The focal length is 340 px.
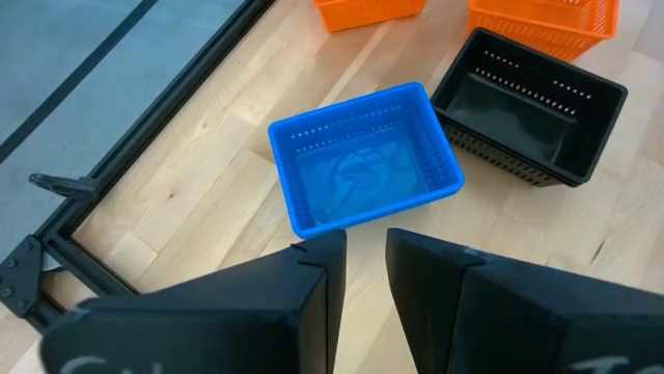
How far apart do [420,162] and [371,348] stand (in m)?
0.19

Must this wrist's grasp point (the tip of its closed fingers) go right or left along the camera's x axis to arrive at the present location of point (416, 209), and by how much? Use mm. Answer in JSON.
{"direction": "right", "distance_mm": 77}

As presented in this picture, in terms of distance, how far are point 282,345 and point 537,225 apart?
0.38 m

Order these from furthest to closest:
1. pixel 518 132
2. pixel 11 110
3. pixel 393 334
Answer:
pixel 11 110
pixel 518 132
pixel 393 334

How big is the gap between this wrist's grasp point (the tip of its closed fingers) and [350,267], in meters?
0.24

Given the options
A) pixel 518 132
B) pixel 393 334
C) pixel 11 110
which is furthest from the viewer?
pixel 11 110

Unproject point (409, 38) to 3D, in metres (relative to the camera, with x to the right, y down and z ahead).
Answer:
(0.098, -0.200, 0.443)

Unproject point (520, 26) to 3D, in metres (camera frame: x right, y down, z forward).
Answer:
(0.218, -0.192, 0.391)

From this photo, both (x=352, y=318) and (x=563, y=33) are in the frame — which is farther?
(x=563, y=33)

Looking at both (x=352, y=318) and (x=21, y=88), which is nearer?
(x=352, y=318)

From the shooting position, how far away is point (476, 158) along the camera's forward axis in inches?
14.78

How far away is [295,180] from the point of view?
0.34 m

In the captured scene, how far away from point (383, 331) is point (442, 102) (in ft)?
0.81

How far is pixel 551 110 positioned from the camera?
384 millimetres

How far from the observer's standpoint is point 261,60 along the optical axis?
17.38 inches

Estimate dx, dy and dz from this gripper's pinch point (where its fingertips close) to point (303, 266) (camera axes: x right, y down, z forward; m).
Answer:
(-0.016, -0.004, -0.044)

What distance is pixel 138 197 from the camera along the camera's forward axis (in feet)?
1.25

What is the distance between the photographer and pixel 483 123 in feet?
1.27

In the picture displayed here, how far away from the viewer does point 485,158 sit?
1.202ft

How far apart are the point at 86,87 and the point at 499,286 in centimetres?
176.2

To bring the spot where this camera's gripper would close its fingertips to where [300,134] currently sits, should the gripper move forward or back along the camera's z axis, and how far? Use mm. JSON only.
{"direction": "forward", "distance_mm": 234}

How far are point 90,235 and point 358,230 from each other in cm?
29.6

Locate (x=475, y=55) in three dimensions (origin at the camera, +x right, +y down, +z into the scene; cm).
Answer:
(16.3, -15.6, 38.7)

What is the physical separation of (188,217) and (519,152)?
347 millimetres

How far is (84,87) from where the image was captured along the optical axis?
1.39 meters

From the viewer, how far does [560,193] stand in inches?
14.09
